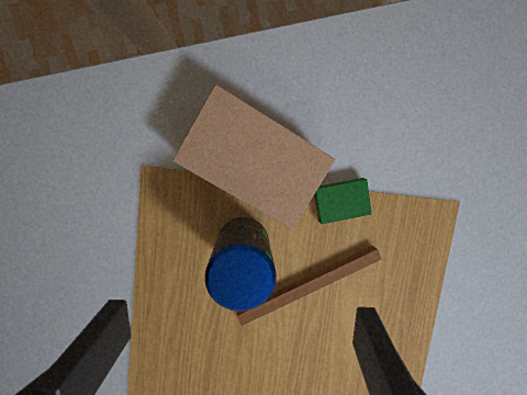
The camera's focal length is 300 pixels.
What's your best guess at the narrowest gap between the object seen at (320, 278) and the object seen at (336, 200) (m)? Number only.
0.048

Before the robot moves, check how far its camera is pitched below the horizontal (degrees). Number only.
81

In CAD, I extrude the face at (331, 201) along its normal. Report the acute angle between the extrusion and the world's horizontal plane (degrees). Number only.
90

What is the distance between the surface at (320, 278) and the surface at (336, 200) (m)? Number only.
0.104

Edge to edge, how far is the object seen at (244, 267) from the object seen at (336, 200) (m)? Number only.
0.069

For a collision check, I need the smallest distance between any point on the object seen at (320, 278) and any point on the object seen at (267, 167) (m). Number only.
0.086

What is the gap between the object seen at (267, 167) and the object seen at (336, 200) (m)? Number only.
0.009

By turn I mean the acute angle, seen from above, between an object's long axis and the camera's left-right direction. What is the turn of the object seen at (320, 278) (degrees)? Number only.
25

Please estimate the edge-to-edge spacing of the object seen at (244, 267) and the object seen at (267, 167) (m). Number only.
0.021

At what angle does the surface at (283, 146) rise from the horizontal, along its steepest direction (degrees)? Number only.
0

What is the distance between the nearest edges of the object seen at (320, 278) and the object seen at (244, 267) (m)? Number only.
0.050

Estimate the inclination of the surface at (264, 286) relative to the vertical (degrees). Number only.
88

